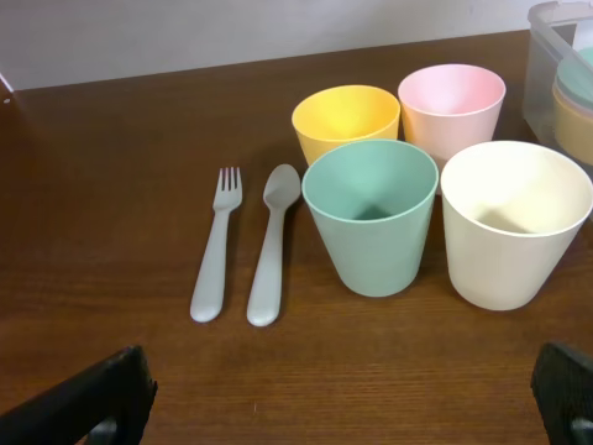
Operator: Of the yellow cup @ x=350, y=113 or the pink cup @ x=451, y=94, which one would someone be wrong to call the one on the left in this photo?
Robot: The pink cup.
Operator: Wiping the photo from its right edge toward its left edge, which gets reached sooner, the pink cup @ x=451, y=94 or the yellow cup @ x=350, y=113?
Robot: The pink cup.
